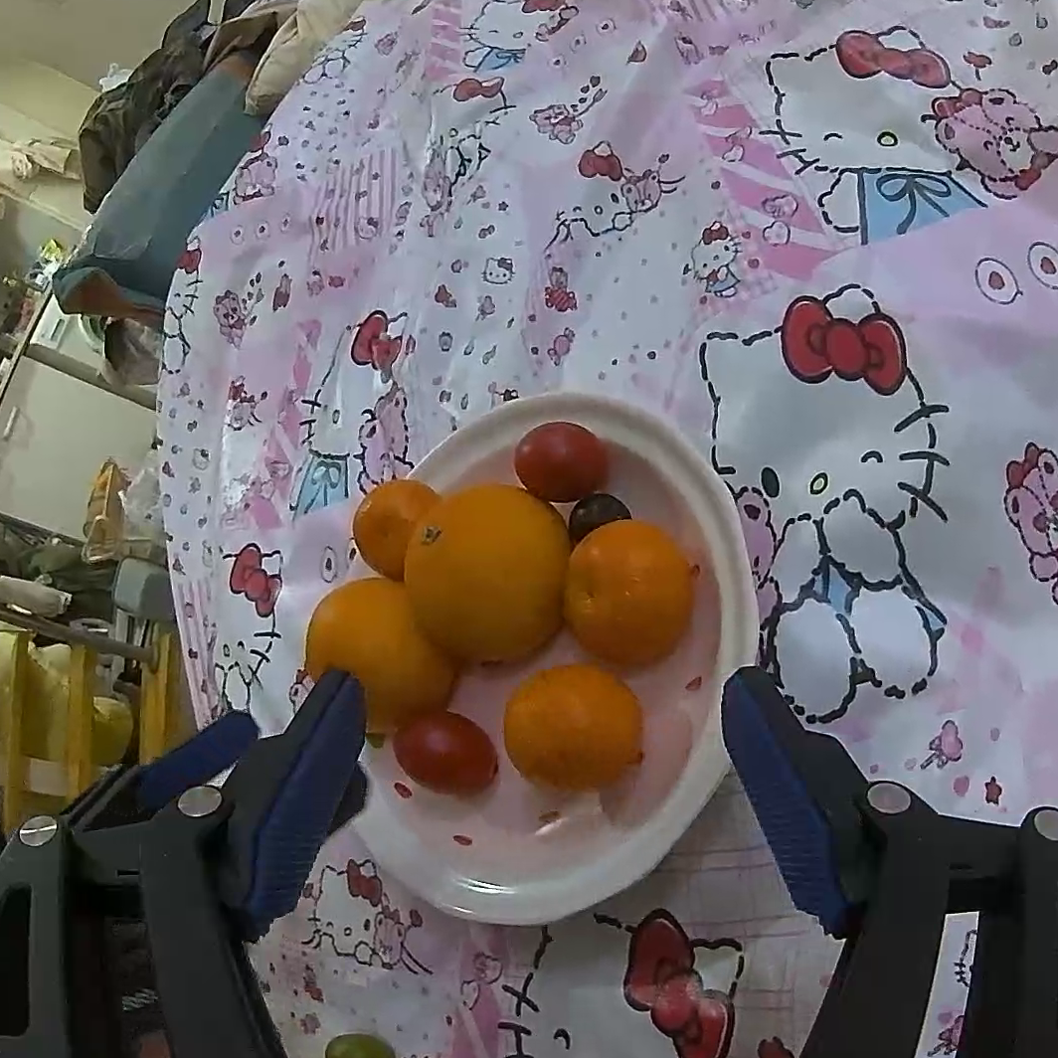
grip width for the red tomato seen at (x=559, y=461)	33 mm.
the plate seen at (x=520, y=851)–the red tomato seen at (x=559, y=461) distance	139 mm.
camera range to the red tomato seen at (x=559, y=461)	215 mm.
